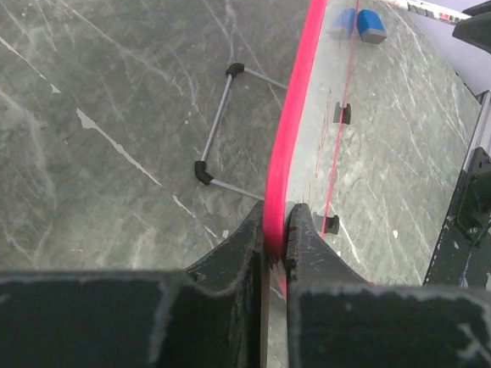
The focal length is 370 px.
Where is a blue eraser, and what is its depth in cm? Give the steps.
Pixel: (371, 30)
Edge pixels: (364, 10), (376, 43)
Apparent span = sqrt((376 - 364)^2 + (43 - 10)^2) = 35 px
Real span: about 5.6 cm
Distance = focal length * real span / apparent span = 370 * 5.6 / 35 = 59.2 cm
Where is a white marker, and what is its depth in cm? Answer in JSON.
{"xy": [410, 3], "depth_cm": 29.0}
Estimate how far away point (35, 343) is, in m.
0.031
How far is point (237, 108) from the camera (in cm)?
41.1
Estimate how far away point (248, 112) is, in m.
0.417
